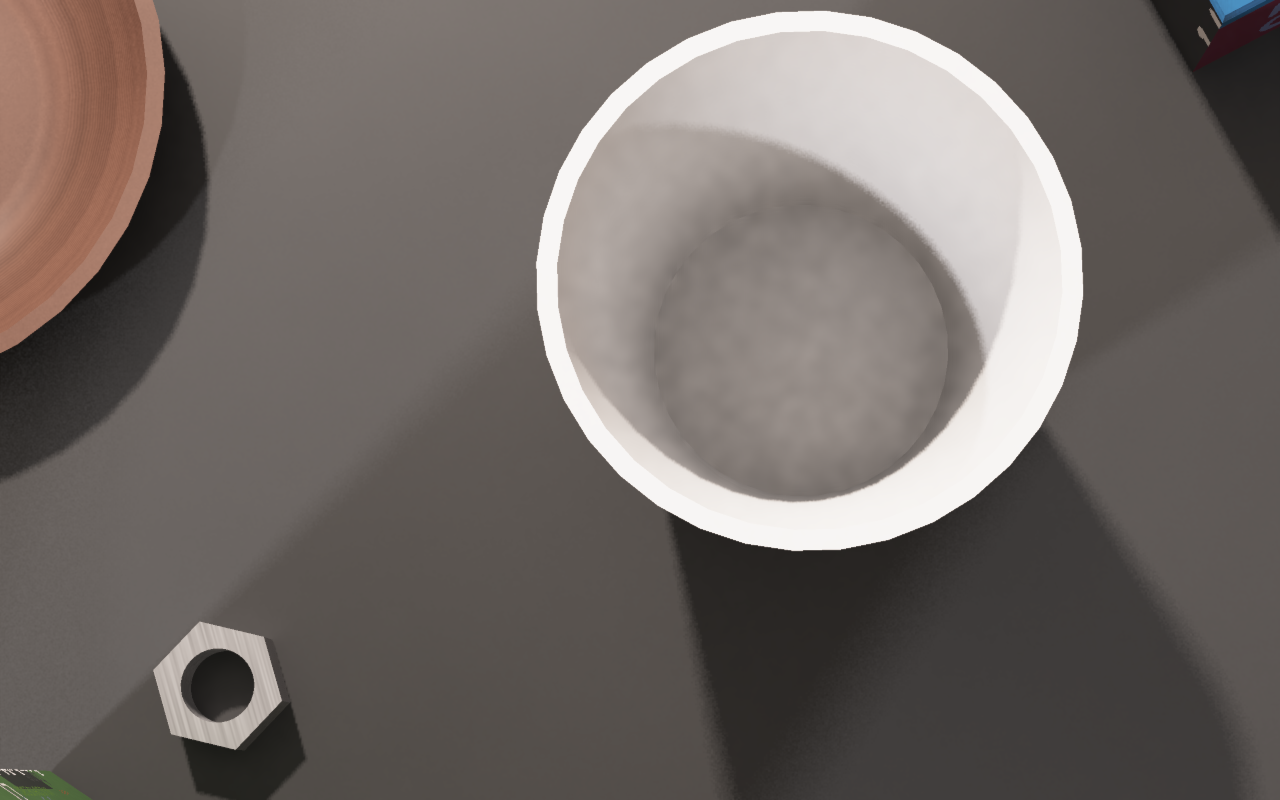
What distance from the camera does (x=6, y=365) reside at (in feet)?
1.859

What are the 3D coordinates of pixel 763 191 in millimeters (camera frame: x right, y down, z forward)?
(21, -35, 552)

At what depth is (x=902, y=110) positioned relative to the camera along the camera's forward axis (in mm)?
507

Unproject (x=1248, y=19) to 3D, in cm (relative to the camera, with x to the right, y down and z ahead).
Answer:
(10.0, -6.2, 53.9)

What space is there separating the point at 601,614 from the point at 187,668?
0.070m

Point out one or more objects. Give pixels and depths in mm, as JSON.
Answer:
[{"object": "cup", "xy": [809, 280], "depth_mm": 560}]

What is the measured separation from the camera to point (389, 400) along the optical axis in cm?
56.4

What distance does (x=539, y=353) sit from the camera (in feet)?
1.849

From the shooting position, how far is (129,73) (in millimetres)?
558

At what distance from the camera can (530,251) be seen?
566 millimetres

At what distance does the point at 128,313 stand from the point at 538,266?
0.367ft

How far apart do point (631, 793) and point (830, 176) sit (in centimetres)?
10.9

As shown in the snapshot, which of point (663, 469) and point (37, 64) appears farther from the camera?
point (37, 64)

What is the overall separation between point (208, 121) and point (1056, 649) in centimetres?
17.1

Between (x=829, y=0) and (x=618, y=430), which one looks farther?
(x=829, y=0)

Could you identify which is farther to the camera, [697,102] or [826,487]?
[826,487]

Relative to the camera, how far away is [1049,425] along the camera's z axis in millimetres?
559

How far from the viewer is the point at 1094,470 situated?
558mm
